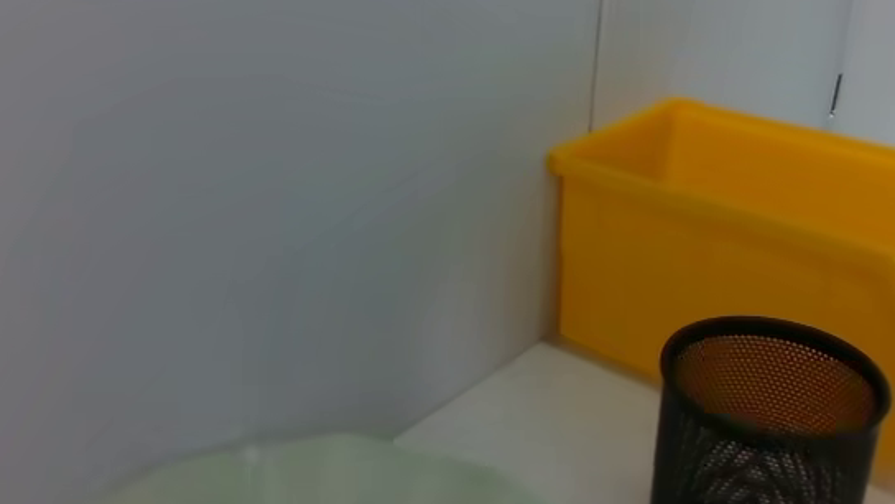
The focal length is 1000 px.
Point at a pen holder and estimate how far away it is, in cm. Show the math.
Pixel: (770, 486)
Opposite edges: (655, 463), (868, 481)
Apparent span = √((868 − 655)² + (481 − 463)²) = 214 px
Actual span ≈ 7.6 cm
Distance = focal length × actual span ÷ apparent span = 1000 × 7.6 ÷ 214 = 35.5 cm
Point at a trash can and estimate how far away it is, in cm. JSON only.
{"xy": [790, 246], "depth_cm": 46.5}
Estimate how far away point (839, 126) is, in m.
0.899
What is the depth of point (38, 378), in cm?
33.0
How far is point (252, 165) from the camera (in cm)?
37.5
